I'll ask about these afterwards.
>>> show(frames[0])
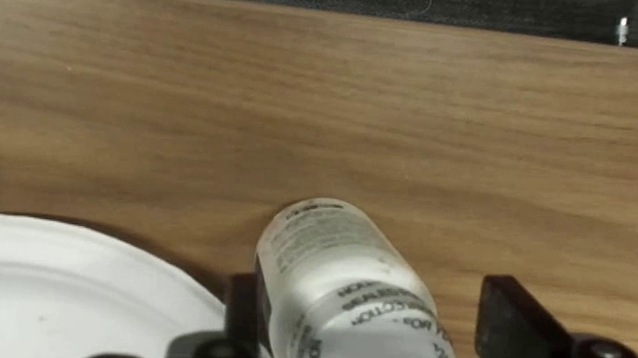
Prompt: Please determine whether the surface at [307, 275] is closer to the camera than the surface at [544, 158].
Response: Yes.

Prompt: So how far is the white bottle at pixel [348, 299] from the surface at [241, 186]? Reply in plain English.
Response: Roughly 8.3cm.

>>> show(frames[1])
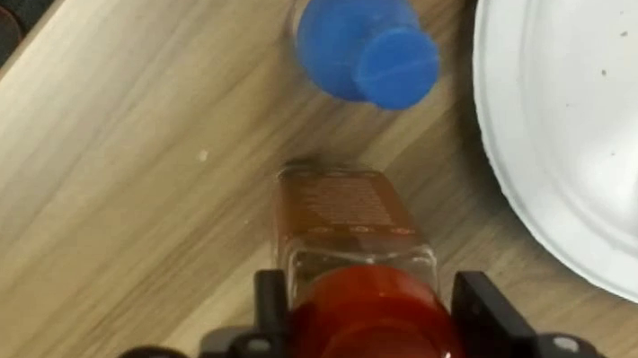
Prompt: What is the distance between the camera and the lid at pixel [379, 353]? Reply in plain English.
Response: Estimated at 15.5cm.

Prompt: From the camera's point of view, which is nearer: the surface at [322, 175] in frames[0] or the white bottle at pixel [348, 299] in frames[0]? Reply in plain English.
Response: Looks like the white bottle at pixel [348, 299] in frames[0].

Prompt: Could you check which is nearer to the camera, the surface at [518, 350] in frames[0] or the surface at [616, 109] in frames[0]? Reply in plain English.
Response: The surface at [518, 350] in frames[0] is nearer.

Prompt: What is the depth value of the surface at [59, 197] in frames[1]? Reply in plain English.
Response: I'd say 25.0cm.

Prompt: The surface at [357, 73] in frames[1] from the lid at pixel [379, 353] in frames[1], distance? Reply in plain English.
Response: The distance is about 6.5cm.

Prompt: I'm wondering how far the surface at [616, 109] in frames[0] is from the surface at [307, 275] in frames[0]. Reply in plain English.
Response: Somewhere around 13.6cm.

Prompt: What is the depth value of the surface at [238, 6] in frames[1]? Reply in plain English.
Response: About 23.6cm from the camera.

